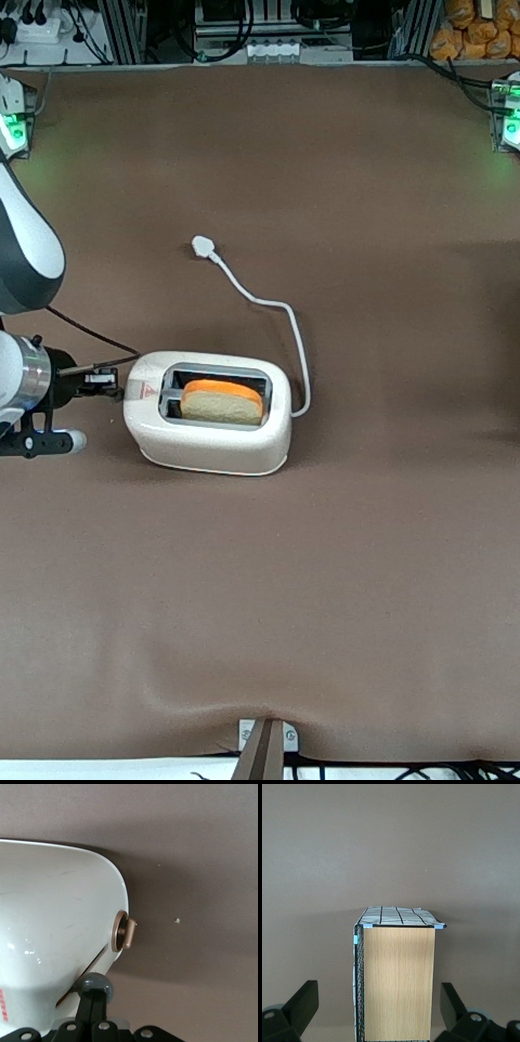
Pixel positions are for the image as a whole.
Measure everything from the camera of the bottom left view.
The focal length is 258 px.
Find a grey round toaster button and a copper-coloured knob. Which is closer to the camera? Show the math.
Grey round toaster button: at (94, 984), depth ≈ 15.7 cm
Copper-coloured knob: at (123, 932), depth ≈ 23.9 cm
Depths: 15.7 < 23.9
Closer to the camera: grey round toaster button
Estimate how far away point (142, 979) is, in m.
0.304
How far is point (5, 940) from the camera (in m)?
0.131
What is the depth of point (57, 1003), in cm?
15.1
